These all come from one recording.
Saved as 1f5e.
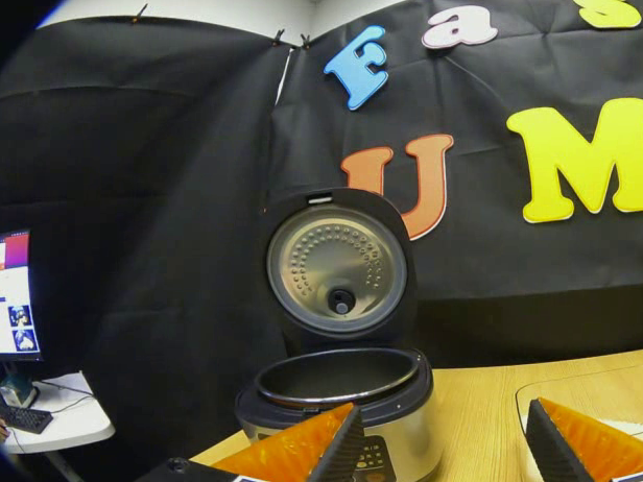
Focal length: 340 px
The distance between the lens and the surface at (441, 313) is 0.668 meters.
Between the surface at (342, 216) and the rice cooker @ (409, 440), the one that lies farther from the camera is the surface at (342, 216).
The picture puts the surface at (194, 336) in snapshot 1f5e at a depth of 0.856 meters.
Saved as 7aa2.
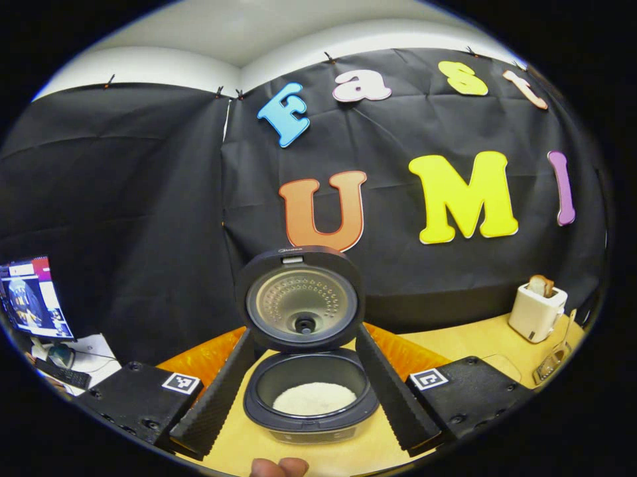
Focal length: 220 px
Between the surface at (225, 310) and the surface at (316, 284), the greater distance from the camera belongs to the surface at (225, 310).
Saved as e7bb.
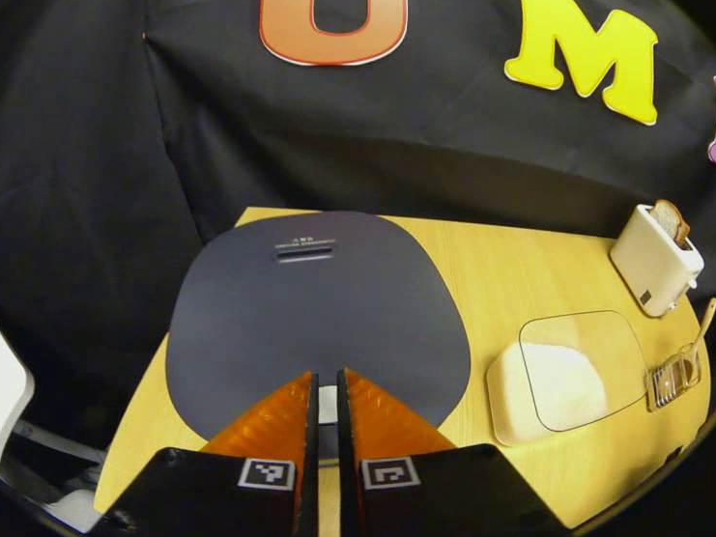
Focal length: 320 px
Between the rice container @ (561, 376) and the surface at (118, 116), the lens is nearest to the rice container @ (561, 376).
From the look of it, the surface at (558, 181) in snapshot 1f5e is 0.522 meters from the camera.
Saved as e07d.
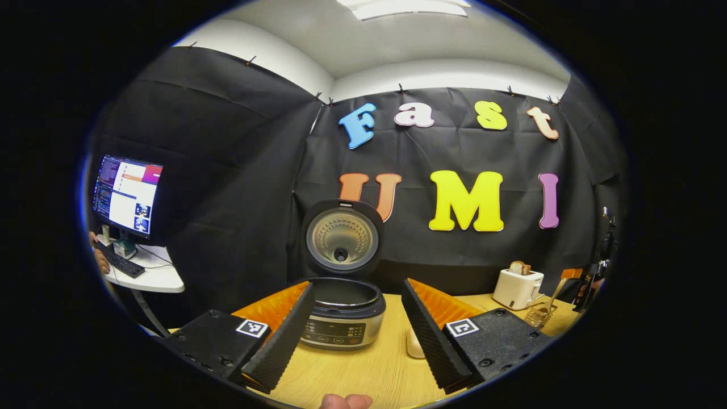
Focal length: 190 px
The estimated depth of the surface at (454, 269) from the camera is 0.635 meters.
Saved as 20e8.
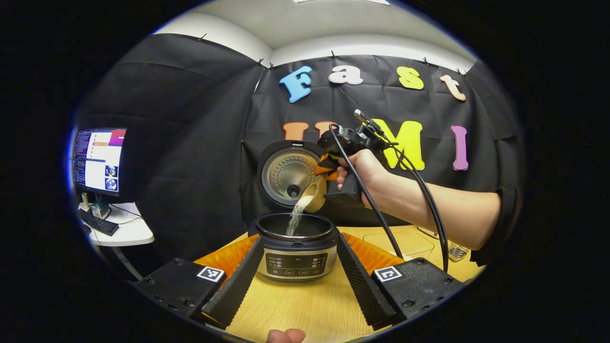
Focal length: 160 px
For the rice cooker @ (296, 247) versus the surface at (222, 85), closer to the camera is the rice cooker @ (296, 247).
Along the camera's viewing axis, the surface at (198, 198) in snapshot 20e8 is 0.675 meters out.
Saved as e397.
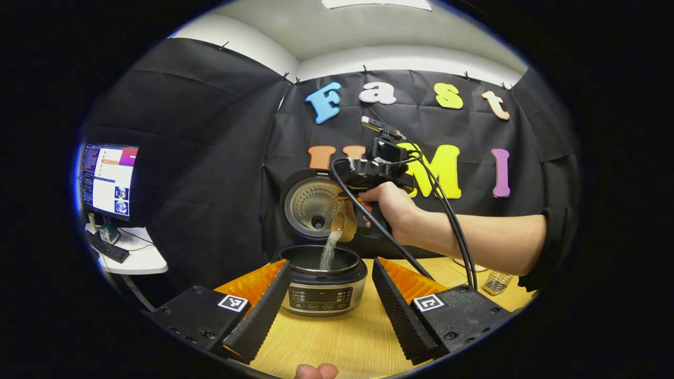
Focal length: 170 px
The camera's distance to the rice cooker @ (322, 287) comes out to 0.232 meters.
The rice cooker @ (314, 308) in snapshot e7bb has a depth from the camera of 0.224 meters.
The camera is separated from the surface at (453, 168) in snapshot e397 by 0.631 meters.
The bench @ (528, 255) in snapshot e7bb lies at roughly 0.539 meters from the camera.
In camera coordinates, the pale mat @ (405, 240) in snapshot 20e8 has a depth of 0.461 meters.
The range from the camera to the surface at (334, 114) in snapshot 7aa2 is 0.665 meters.
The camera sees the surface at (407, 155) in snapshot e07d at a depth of 0.836 meters.
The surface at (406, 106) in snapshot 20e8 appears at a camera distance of 0.611 meters.
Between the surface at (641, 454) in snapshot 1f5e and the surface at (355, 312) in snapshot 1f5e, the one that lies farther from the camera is the surface at (355, 312) in snapshot 1f5e.
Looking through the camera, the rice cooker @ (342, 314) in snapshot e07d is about 0.250 meters away.
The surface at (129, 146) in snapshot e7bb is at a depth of 0.480 meters.
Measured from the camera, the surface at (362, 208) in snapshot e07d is 0.430 meters away.
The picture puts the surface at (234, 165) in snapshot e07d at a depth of 0.709 meters.
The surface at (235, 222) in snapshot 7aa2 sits 0.771 meters from the camera.
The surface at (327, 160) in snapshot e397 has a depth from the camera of 0.843 meters.
